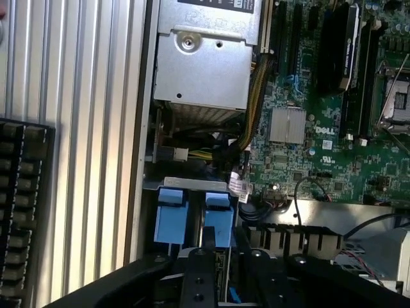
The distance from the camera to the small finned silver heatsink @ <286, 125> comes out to 314 mm.
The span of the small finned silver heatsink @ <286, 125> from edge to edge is 45 mm.
